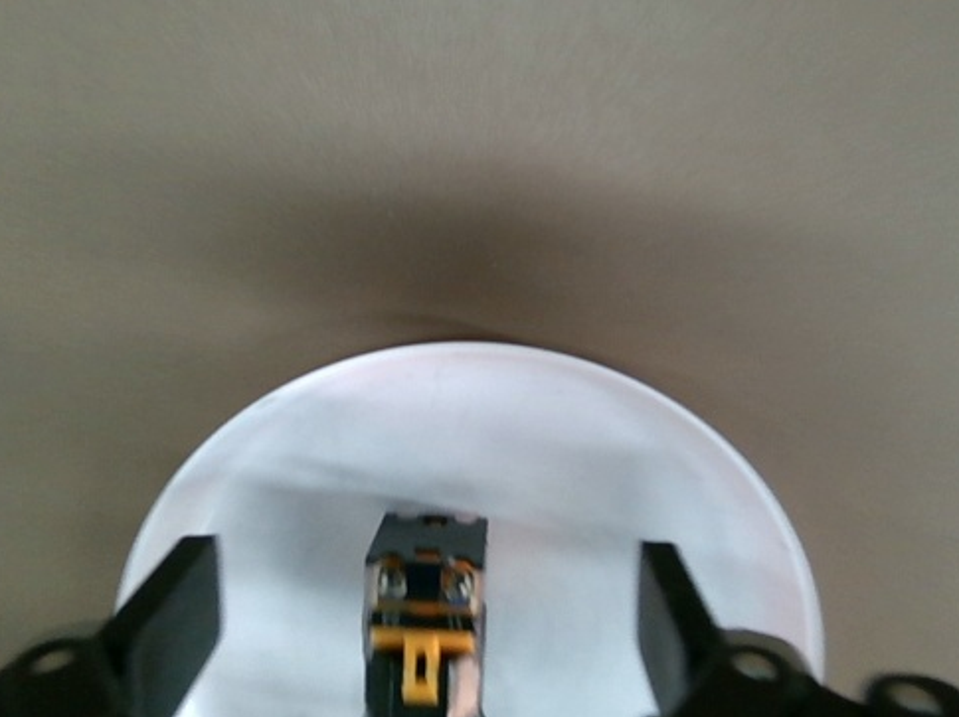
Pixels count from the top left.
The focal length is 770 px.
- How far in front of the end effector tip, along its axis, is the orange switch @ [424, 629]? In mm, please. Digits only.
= 10
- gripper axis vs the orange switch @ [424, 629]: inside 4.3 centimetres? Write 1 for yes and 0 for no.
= 1
